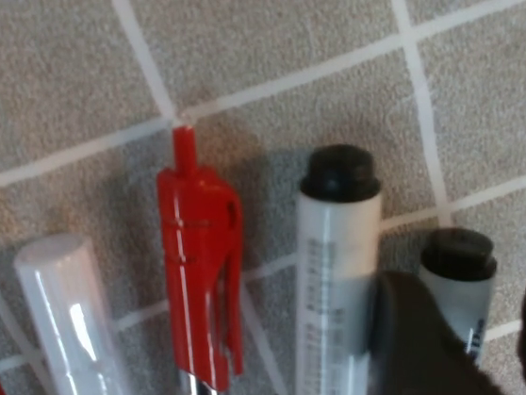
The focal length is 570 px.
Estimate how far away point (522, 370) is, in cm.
11.1
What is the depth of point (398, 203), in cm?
12.1
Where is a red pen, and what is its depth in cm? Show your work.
Pixel: (201, 217)
Edge pixels: (166, 272), (239, 265)
Span in pixels = √((239 - 166)² + (272 - 265)²) = 73 px
Real span ≈ 1.5 cm
Depth = focal length × real span / span in pixels = 570 × 1.5 / 73 = 11.7 cm
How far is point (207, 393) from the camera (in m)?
0.123
